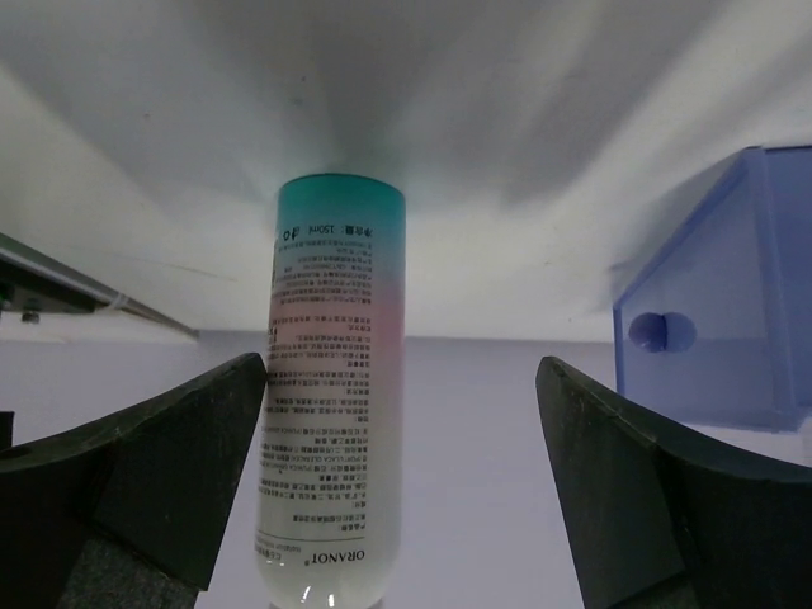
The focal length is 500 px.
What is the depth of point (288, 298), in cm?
14.1
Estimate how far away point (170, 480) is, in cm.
9.4
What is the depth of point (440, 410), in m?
0.55
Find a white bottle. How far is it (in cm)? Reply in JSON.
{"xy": [327, 523], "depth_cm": 13.1}
